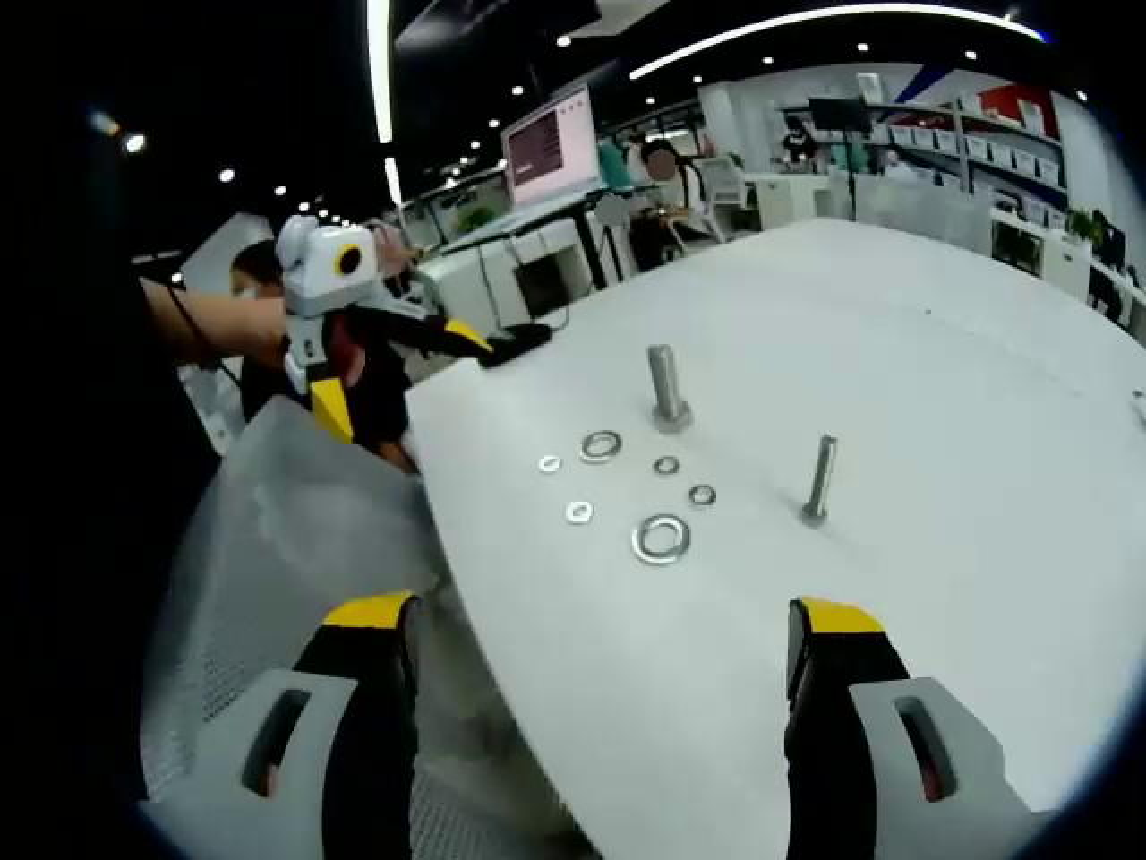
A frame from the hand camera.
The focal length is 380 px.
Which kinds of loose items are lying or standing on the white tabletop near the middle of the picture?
There are metal bolts and metal rings of different sizes that look like washers.

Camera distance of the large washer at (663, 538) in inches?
About 8.7 inches.

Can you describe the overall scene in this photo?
A wide-angle view looks over a white tabletop with small metal hardware on it, with two black, grey and yellow gripper fingers at the bottom edge. Another gripper device is on the left, near a person's arm. Behind the table is a busy office or workshop with desks, shelves, people and bright ceiling lights.

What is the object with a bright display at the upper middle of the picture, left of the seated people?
It is a computer monitor.

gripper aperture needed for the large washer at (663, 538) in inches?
About 1.4 inches.

